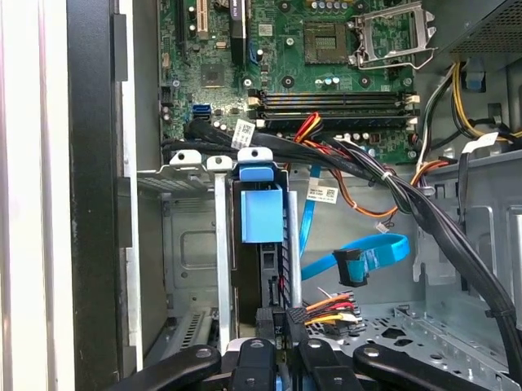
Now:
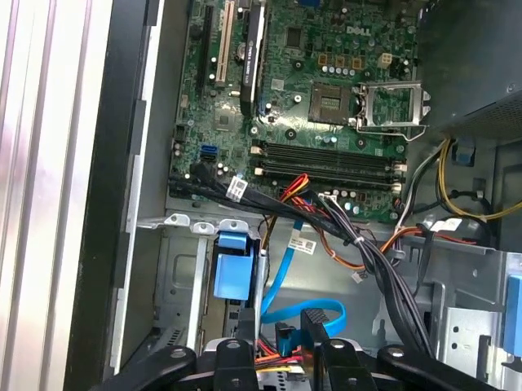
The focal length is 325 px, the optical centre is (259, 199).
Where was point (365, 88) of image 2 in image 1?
[361, 21]
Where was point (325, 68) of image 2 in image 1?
[314, 5]
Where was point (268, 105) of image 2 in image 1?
[260, 51]
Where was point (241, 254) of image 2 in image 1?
[267, 188]
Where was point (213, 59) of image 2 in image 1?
[190, 9]
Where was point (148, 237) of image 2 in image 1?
[149, 211]
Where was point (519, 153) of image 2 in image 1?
out of view
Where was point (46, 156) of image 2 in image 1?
[17, 146]
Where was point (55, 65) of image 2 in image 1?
[12, 42]
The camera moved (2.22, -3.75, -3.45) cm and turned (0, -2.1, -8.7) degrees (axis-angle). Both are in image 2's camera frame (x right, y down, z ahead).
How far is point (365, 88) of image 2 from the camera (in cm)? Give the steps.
In image 1: (361, 21)
Lens distortion: small
With the camera's turn undone = (361, 21) rotated by (0, 2.1, 8.7) degrees = (400, 37)
Shift in y = 37 − 88 = -51 px
Pixels from centre = 37 − 199 = -162 px
Depth = (focal length × move down − pixels from centre × move ahead) / shift = (325 × (-3.75) − (-162) × (-3.45)) / (-51) = (-1218.75 − 558.9) / (-51) = -1777.65 / (-51) = 34.9 cm
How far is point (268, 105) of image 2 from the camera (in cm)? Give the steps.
In image 1: (260, 51)
Lens distortion: small
With the camera's turn undone = (260, 51) rotated by (0, 2.1, 8.7) degrees = (294, 53)
Shift in y = 53 − 105 = -52 px
Pixels from centre = 53 − 199 = -146 px
Depth = (focal length × move down − pixels from centre × move ahead) / shift = (325 × (-3.75) − (-146) × (-3.45)) / (-52) = (-1218.75 − 503.7) / (-52) = -1722.45 / (-52) = 33.1 cm
